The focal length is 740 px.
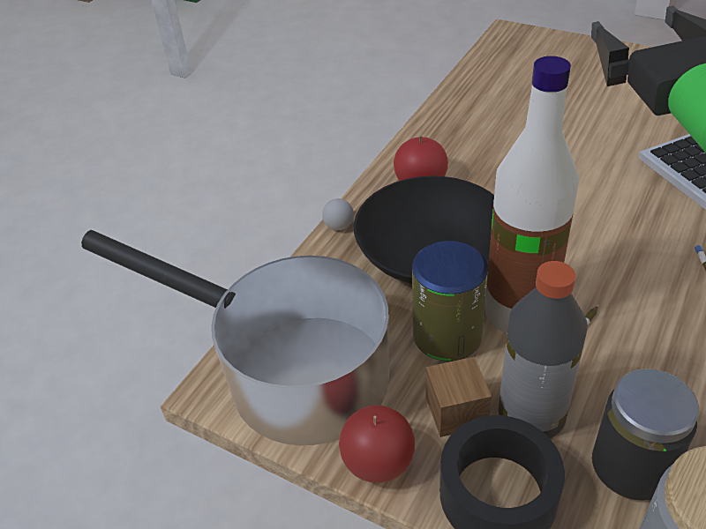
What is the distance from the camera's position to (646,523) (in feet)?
1.764

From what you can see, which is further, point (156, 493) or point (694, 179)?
point (156, 493)

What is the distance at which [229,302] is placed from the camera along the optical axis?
745 millimetres

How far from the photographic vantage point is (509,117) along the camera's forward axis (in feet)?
3.602

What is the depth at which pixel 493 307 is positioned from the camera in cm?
79.2

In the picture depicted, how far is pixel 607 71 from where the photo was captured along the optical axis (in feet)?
2.364

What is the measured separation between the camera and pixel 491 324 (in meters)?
0.811

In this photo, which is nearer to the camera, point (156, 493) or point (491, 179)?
point (491, 179)

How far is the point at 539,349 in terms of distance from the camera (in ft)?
2.012

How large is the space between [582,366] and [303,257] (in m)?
0.308

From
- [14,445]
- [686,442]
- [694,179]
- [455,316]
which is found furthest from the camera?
[14,445]

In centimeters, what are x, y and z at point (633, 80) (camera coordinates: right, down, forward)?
(26.7, -17.5, 70.5)

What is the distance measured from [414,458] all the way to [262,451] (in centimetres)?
14.6

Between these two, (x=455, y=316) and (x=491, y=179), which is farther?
(x=491, y=179)

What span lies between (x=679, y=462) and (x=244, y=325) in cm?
44.1

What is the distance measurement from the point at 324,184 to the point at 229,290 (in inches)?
55.28

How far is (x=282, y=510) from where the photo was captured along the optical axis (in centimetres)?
140.3

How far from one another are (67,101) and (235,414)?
6.965ft

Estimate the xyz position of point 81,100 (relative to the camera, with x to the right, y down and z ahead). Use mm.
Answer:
(-935, -567, 2553)

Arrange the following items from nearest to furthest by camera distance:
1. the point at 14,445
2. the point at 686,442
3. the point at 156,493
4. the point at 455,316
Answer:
the point at 686,442 < the point at 455,316 < the point at 156,493 < the point at 14,445

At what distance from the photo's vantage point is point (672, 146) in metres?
0.993

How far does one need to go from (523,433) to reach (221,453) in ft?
3.192

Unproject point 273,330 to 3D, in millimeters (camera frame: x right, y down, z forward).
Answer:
(-88, 73, 820)
